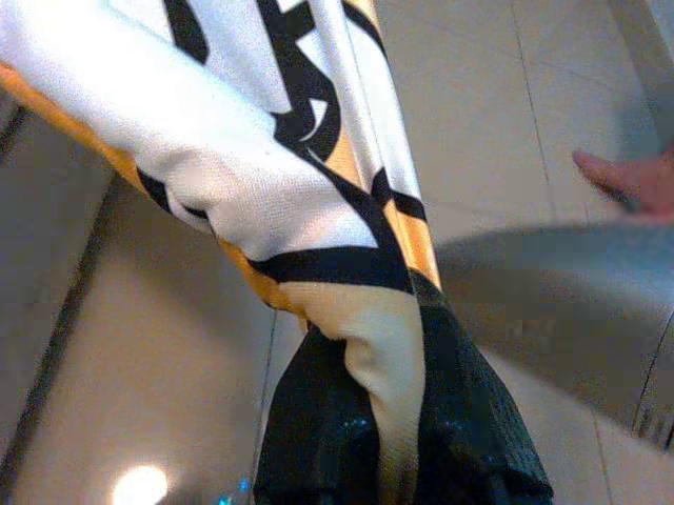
more distant: point (656, 168) or point (262, 76)	point (656, 168)
point (322, 241) distance to camera	2.5 inches
point (333, 59) range from camera	3.7 inches
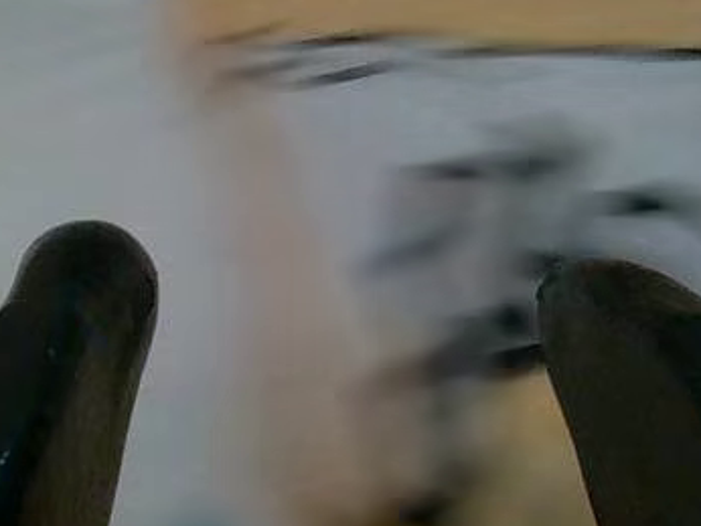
more distant: point (677, 395) or point (432, 189)	point (432, 189)
point (639, 164) distance to camera	7.5 inches
point (691, 375) range from camera	3.0 inches
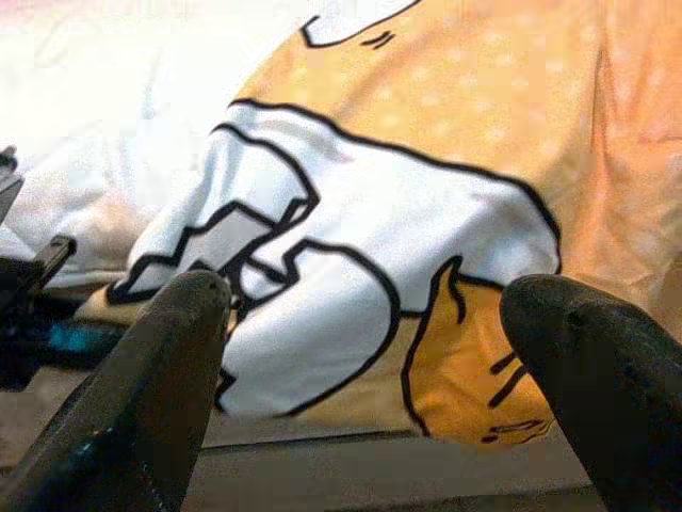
more distant: point (564, 324) or point (409, 352)	point (409, 352)
point (130, 341) distance to camera	2.7 inches
point (591, 89) range from camera	9.5 inches
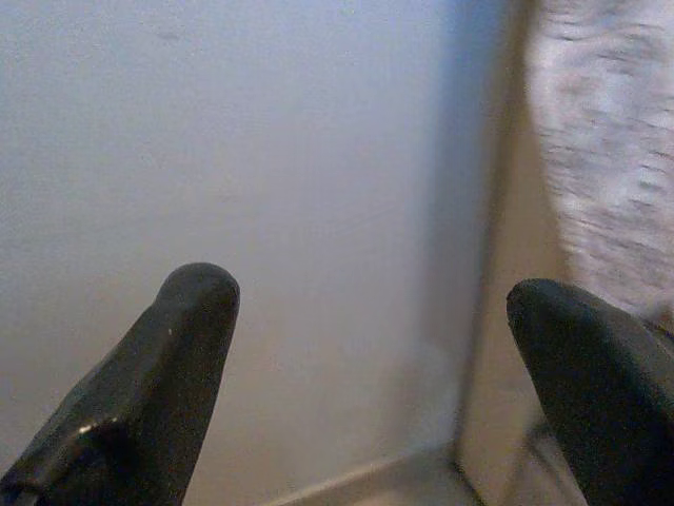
more distant: point (376, 436) or point (33, 52)	point (376, 436)
point (410, 21) distance to camera	17.4 inches
point (370, 451) range from camera	32.4 inches
